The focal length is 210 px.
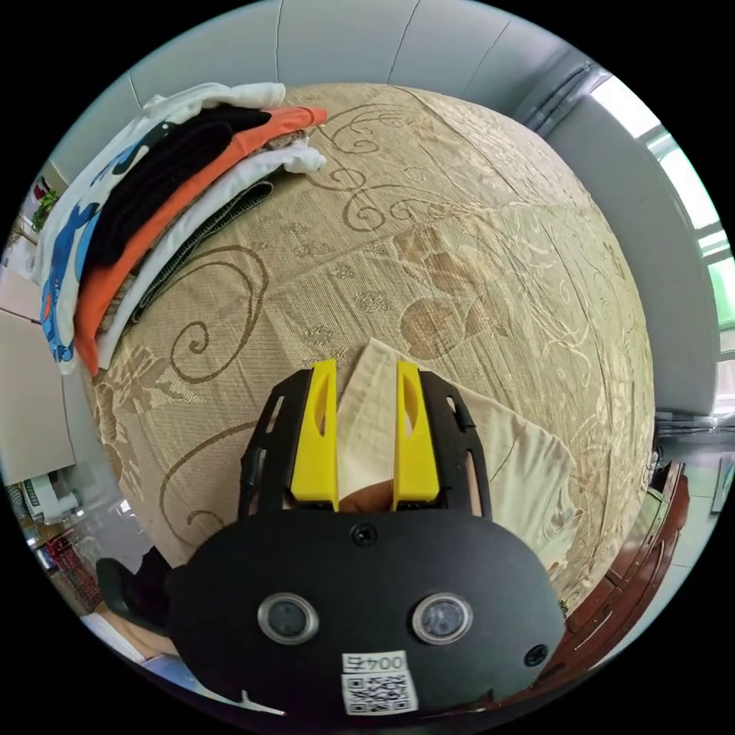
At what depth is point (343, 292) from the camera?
26.3 cm

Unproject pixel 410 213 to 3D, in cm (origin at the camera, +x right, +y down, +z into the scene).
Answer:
(6.5, -25.9, 28.3)

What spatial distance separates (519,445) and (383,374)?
0.860 ft

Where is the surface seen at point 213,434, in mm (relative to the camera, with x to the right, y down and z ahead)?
(-199, 75, 224)

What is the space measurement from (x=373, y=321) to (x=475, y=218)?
0.945ft

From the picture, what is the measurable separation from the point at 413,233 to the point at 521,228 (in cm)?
28.3

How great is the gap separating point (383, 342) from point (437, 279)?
0.428ft

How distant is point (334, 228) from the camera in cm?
26.4

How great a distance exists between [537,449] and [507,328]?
0.745ft

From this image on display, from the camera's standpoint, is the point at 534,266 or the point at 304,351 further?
the point at 534,266

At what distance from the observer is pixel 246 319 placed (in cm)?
23.8

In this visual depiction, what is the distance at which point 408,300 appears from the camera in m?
0.280

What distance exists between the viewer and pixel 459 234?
0.960 feet

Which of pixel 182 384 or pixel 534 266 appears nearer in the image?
pixel 182 384

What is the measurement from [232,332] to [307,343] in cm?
9.9

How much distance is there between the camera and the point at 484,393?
0.974ft

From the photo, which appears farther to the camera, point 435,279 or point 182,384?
point 435,279

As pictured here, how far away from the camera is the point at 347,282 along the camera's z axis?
10.39 inches

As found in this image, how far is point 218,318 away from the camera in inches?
9.05

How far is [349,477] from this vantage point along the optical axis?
25.5 centimetres

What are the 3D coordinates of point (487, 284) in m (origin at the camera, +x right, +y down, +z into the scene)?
(0.192, -0.149, 0.302)
